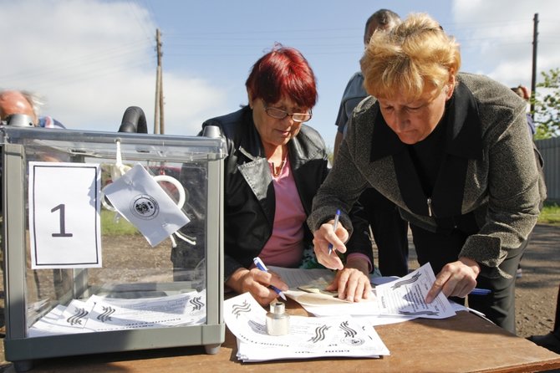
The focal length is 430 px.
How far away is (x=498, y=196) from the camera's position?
1.49 metres

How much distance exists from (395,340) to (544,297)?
3726 millimetres

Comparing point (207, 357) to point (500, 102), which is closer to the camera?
point (207, 357)

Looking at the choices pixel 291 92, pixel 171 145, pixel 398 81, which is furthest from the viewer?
pixel 291 92

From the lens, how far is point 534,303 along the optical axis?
3.89 metres

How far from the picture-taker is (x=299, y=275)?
1701 mm

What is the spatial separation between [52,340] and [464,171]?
1.34m

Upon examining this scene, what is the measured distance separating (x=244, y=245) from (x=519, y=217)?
39.6 inches

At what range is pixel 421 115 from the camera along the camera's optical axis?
1.46 metres

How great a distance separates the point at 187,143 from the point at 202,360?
19.5 inches

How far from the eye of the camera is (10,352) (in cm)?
91

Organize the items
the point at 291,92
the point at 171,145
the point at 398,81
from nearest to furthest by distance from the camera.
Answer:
the point at 171,145 < the point at 398,81 < the point at 291,92

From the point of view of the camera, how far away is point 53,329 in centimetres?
98

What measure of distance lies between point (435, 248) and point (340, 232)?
0.59m

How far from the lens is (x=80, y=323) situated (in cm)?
103

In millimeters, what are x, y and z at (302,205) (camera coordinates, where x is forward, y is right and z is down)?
(1914, 101, 83)

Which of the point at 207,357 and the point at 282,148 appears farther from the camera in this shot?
the point at 282,148

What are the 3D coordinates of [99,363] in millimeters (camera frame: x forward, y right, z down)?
(972, -403, 396)

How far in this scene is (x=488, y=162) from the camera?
1.49 metres

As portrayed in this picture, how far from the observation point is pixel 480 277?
1.68 m

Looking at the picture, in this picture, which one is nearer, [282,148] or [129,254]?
[129,254]

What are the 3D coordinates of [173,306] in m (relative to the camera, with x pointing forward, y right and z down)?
(1.12, -0.27, 0.31)

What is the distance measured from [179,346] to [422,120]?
3.43ft
